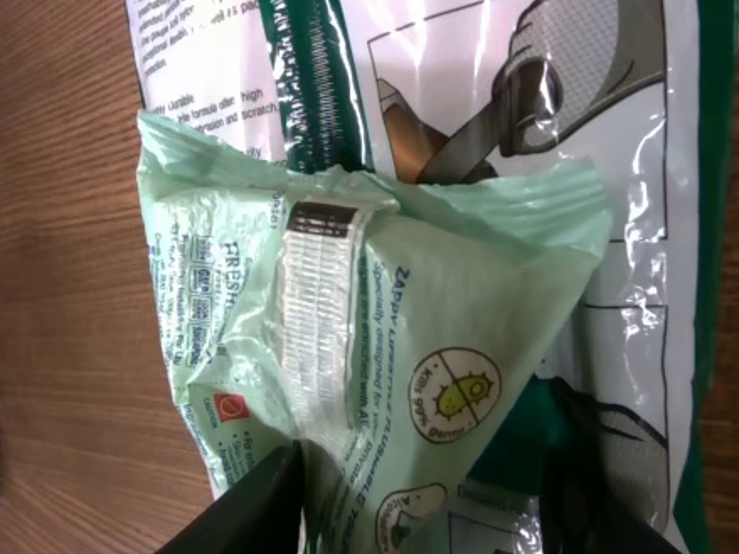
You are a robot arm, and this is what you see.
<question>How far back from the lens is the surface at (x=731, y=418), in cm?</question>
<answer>8.3 cm.</answer>
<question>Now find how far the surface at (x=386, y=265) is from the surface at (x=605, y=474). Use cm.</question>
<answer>4.6 cm.</answer>
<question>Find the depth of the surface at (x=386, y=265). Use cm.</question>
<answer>7.0 cm.</answer>
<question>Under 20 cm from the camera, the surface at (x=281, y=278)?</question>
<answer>Yes.</answer>
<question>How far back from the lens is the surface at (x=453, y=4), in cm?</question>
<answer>8.5 cm.</answer>
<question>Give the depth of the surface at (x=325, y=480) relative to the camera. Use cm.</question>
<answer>8.4 cm.</answer>
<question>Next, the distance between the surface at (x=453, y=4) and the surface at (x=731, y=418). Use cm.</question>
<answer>8.0 cm.</answer>
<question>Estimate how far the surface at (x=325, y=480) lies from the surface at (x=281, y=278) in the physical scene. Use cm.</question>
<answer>3.2 cm.</answer>
